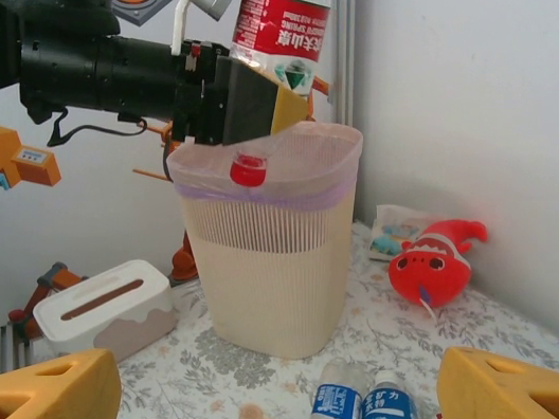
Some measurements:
### the tall translucent pale-pink bin @ (270,271) further than 25 centimeters from cam
(yes/no)
yes

### distance from camera to the surface at (310,206)? Reply in plain English.
Along the camera's viewing axis, the surface at (310,206) is 49.7 centimeters out.

### Estimate how far from the lens the white slotted box @ (111,307) is. Reply in plain English.
Measured from the camera, the white slotted box @ (111,307) is 62.0 centimeters away.

### distance from camera to the red fish plush @ (434,261)? Reply in plain English.
Measured from the camera, the red fish plush @ (434,261) is 67.8 centimeters away.

### Is the surface at (546,114) at less than 110 centimeters from the camera? (yes/no)
yes

### Could you check if the surface at (97,260) is closer to the camera than 30 centimeters? (yes/no)
no

### Camera-to-surface at (331,29) range? Reply in plain English.
Relative to the camera, the surface at (331,29) sits at a depth of 84.8 centimeters.

